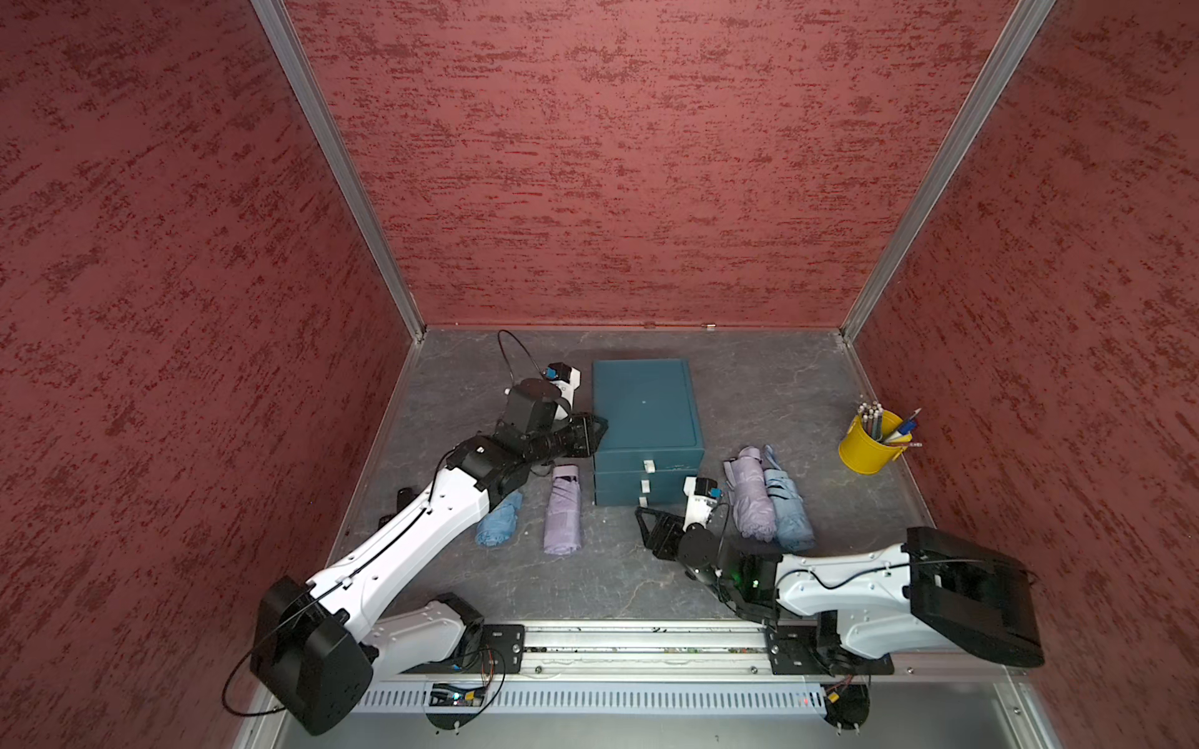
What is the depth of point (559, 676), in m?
0.731
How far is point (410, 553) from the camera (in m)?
0.455
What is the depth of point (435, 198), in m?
0.975
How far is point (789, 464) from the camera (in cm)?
98.4
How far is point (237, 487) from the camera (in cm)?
67.2
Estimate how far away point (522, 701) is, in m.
0.714
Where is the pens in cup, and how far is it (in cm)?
(871, 412), 85.7 cm
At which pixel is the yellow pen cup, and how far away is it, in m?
(861, 453), 0.927 m
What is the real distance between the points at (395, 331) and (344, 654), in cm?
91.5
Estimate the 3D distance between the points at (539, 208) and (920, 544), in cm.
88.5
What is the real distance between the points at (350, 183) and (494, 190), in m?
0.289
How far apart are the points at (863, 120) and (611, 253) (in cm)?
56.3
